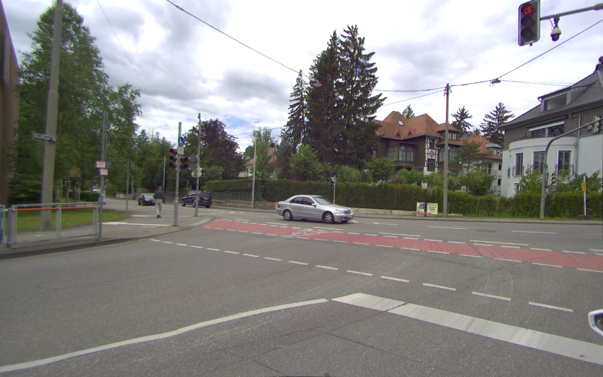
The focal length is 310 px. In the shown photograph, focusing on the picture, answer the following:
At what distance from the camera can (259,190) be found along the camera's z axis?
3452cm

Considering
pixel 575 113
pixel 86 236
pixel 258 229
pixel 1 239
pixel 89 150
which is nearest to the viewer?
pixel 1 239

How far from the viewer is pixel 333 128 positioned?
40.5 m

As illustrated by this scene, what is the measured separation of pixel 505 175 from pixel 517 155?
3.04 metres

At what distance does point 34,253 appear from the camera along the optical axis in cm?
748

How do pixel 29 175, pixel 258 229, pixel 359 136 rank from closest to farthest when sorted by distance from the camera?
pixel 258 229 → pixel 29 175 → pixel 359 136

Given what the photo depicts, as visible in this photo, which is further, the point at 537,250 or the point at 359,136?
the point at 359,136

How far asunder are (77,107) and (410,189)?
24377mm

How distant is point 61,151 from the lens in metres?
16.8

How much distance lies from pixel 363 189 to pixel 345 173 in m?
7.65

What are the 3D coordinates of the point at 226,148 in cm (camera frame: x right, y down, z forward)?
(-1980, -1037, 7952)

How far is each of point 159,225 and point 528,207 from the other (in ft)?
83.4

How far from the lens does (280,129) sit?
61.9 meters

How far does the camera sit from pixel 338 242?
344 inches

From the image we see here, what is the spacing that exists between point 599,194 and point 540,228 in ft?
48.5

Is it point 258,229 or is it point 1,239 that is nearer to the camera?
point 1,239

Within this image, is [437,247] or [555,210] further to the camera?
[555,210]

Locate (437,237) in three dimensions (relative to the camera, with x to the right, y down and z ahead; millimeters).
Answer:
(4353, 1452, 10060)

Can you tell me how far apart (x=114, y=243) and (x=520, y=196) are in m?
26.5

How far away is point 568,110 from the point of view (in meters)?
30.5

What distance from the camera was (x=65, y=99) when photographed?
16901 mm

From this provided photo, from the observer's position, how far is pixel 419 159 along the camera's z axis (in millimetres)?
51169

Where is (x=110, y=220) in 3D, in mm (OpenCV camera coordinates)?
(-8443, 1236, 13484)
